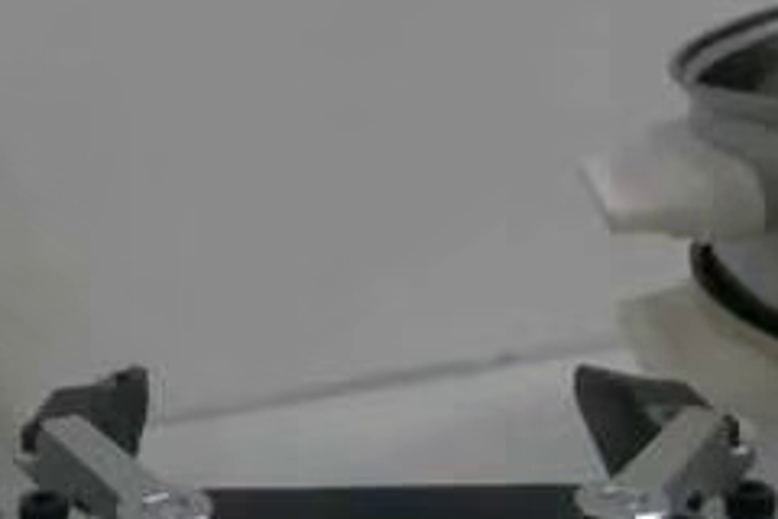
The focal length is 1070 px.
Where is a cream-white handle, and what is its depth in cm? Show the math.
Position in the image: (675, 189)
Edge pixels: (588, 181), (756, 181)
Span in pixels = 756 - 588 = 168 px
Physical span ≈ 5.4 cm
Distance from the camera = focal length * physical span / span in pixels = 1070 * 5.4 / 168 = 34.4 cm
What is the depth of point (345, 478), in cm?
58.6
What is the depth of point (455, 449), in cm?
59.2
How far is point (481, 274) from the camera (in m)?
0.680
